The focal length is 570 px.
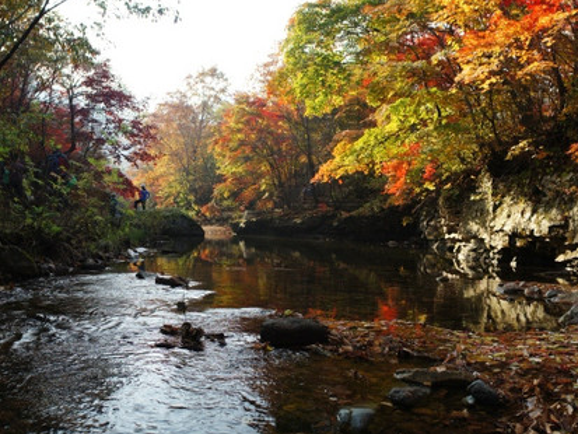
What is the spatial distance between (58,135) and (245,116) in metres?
9.63

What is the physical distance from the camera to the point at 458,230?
1795cm

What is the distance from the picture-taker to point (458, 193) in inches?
716

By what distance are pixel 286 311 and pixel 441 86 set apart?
973 cm

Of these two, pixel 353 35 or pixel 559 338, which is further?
pixel 353 35

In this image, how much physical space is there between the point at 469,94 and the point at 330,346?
35.1 ft

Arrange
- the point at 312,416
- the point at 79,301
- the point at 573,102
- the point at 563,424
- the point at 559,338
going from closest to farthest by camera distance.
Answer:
the point at 563,424, the point at 312,416, the point at 559,338, the point at 79,301, the point at 573,102

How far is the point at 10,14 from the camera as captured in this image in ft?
53.1

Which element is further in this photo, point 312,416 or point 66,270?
point 66,270

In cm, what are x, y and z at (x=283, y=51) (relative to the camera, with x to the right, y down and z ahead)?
(-7, -517, 1829)

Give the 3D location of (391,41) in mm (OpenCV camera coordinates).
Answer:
(2999, -5084, 16355)

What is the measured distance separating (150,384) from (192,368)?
0.54 metres

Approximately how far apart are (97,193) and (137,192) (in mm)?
3305

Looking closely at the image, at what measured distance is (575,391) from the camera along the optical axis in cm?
455

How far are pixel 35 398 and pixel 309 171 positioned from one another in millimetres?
26948

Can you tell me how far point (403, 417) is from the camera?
14.2 ft

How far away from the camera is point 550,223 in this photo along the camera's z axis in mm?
12733

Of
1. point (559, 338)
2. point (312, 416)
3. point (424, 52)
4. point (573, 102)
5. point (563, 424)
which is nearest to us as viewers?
point (563, 424)

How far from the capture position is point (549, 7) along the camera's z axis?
10.6 m

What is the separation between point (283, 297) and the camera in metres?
10.9

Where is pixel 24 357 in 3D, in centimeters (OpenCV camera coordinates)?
(-264, 145, 651)

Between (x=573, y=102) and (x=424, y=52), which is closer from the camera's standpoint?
(x=573, y=102)

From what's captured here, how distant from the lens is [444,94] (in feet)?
48.2
